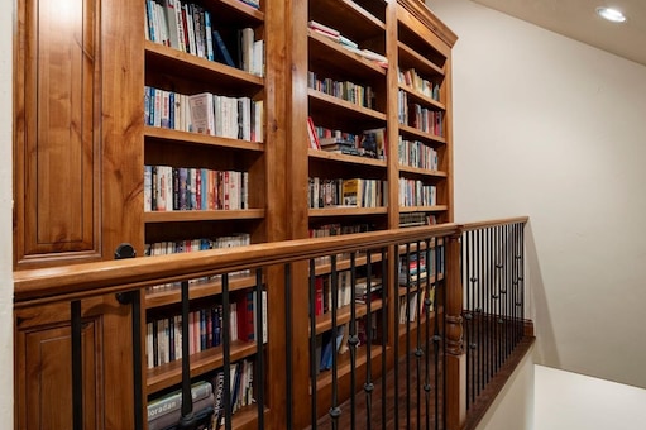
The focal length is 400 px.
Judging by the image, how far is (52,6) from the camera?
113 cm

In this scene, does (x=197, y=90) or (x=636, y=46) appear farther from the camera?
(x=636, y=46)

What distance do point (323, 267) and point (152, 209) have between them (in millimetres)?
1051

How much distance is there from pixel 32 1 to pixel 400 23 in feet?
8.02

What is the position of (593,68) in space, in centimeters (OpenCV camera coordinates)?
(214, -116, 327)

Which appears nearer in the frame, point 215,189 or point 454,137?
point 215,189

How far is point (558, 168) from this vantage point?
11.3ft

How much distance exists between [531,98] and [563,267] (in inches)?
57.6

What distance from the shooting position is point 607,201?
326cm

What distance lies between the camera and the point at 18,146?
3.48 ft

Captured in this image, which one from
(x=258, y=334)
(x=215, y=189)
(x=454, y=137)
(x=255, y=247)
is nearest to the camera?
(x=255, y=247)

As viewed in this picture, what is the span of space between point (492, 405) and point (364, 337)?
0.82 metres

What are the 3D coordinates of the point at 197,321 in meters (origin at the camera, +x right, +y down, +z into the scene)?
(-0.54, 0.46, 1.69)

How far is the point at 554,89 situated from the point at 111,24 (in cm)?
342

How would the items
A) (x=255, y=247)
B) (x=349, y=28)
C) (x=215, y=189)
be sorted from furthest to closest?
(x=349, y=28), (x=215, y=189), (x=255, y=247)

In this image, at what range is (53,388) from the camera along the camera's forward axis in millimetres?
1142

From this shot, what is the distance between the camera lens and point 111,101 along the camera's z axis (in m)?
1.29

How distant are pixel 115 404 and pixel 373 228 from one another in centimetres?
194

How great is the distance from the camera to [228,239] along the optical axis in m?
1.83

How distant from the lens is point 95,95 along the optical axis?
1251mm

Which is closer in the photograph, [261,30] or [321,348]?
[261,30]

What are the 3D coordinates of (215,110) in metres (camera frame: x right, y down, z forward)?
(-0.47, -0.45, 1.71)

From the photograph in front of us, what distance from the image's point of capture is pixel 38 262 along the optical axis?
3.64ft
